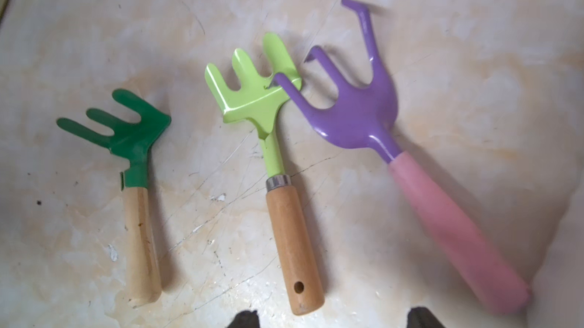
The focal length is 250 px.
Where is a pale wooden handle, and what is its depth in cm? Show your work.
Location: (302, 279)
Edges: (278, 253), (311, 245)
Apparent span = √((311 - 278)² + (253 - 245)²) = 34 px
True span ≈ 2.2 cm
Distance = focal length × true span / apparent span = 250 × 2.2 / 34 = 16.2 cm
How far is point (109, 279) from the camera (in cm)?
22.1
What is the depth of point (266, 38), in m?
0.193
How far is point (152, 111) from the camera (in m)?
0.214
